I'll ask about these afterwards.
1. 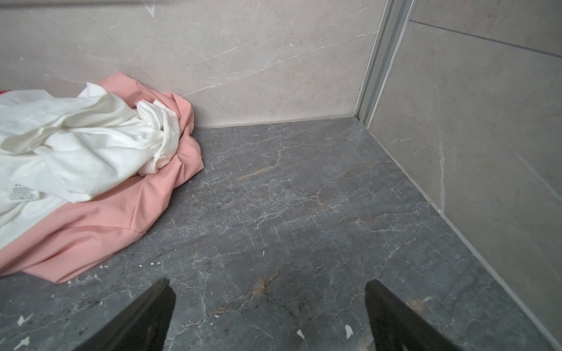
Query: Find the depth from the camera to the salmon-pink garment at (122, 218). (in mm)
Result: 240
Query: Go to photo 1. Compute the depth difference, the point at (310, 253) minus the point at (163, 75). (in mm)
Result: -159
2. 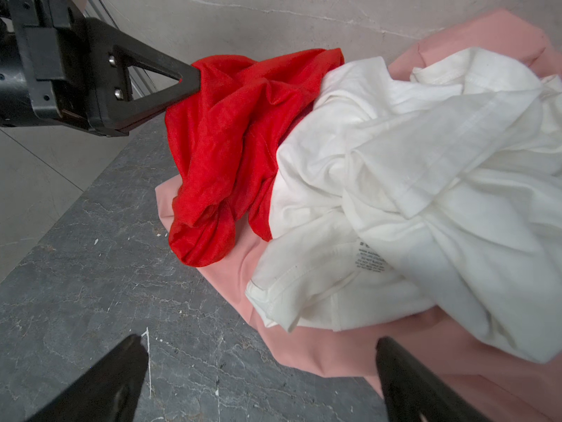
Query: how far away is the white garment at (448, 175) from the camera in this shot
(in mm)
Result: 157
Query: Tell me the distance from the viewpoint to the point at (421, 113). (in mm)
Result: 173
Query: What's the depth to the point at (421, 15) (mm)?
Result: 275
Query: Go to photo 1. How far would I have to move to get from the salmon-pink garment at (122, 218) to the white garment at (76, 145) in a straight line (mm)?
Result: 98
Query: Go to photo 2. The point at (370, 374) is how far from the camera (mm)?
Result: 174
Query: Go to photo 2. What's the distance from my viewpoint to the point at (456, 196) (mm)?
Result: 163
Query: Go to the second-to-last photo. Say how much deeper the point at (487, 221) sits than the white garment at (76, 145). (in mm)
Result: 42
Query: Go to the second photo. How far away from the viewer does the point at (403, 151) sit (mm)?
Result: 158
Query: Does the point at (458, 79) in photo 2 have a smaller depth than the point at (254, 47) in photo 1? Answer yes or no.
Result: Yes.
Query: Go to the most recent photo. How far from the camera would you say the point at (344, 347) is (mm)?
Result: 189
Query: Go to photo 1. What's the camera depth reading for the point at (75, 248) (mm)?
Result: 226
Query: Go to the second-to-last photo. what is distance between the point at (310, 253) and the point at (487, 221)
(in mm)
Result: 261
